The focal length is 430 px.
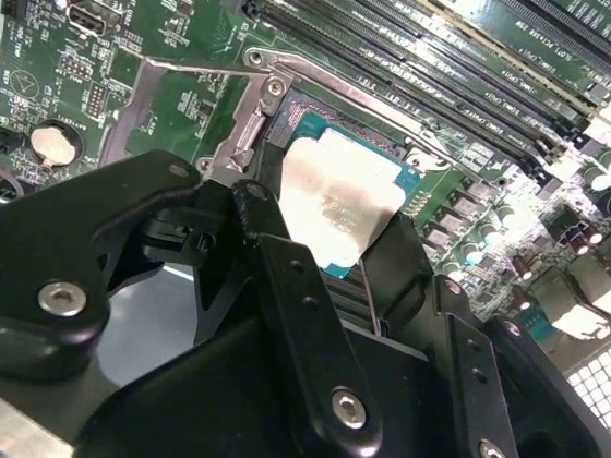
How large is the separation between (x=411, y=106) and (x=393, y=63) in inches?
0.81

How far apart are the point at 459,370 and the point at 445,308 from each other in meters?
0.028

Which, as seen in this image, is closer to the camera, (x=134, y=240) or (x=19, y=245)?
(x=19, y=245)

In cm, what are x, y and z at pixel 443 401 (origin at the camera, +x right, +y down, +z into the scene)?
(2.5, 3.2, 8.0)

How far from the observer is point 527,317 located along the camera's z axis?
0.827 ft

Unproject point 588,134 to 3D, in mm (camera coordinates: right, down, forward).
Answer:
(115, -38, 174)

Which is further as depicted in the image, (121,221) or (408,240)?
(408,240)

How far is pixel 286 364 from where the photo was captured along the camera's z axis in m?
0.067

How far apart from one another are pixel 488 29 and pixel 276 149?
100mm

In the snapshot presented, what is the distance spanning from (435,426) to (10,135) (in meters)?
0.216

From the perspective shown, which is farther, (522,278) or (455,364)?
(522,278)

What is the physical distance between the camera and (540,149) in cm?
18.7

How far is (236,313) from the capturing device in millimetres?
93

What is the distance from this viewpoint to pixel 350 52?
17.1 cm

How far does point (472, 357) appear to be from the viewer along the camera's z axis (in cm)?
9.0

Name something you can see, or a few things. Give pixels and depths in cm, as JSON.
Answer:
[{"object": "cpu", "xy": [337, 207], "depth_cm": 14.7}]

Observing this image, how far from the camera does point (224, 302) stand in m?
0.097

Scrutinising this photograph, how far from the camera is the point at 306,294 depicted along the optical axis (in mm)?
80
